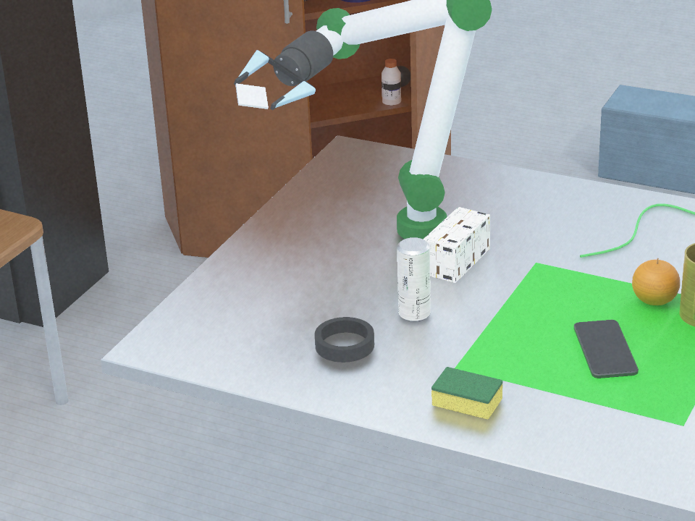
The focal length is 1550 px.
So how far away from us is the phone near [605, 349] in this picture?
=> Maybe 2.45 m.
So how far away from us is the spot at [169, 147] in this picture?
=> Maybe 3.91 m.
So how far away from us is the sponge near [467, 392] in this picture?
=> Maybe 2.32 m.
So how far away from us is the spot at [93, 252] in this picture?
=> Maybe 3.91 m.
